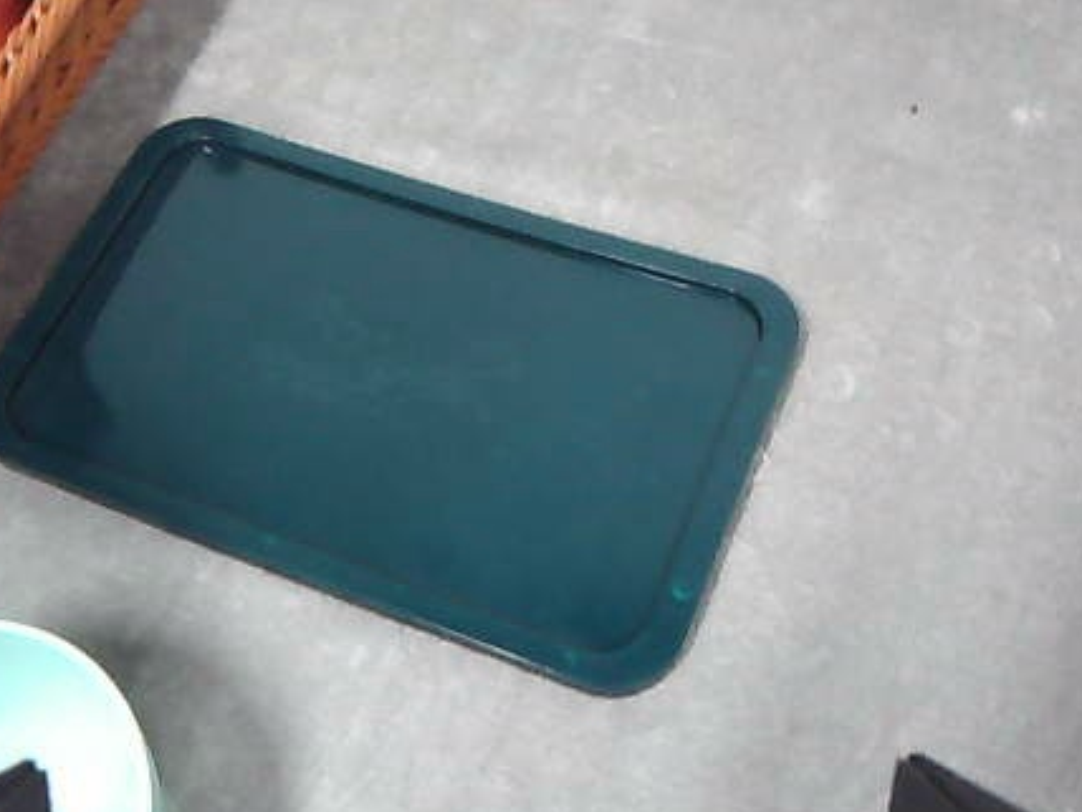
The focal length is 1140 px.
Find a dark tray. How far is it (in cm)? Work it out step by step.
Position in the image: (398, 398)
Opposite edges: (67, 254), (741, 509)
Size in the image = √((741 - 67)² + (509 - 254)²) = 721 px
True size ≈ 27.5 cm
Distance = focal length · true size / size in the image = 1140 · 27.5 / 721 = 43.5 cm
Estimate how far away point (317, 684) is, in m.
0.37
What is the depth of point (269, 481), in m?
0.40
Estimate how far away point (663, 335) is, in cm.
40.7
